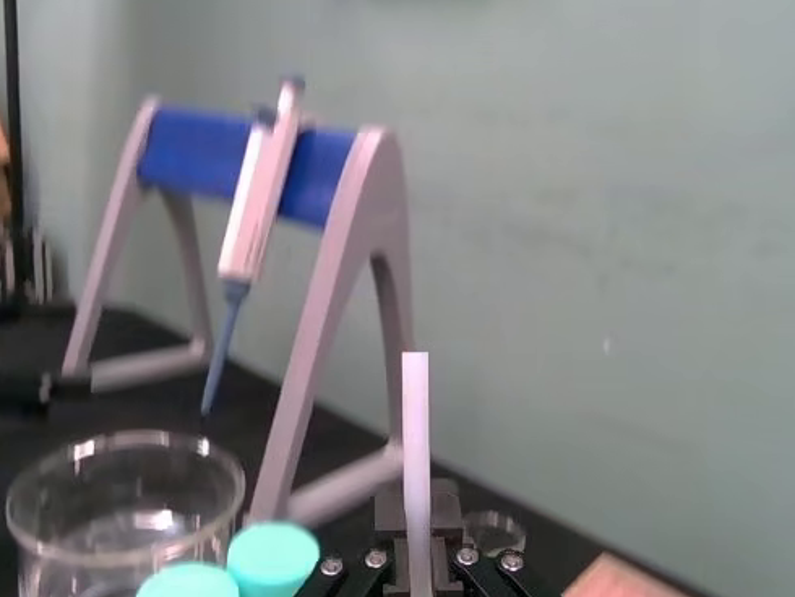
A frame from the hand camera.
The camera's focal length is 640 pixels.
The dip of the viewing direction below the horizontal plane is 17 deg.
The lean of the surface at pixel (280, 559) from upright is 87 deg.
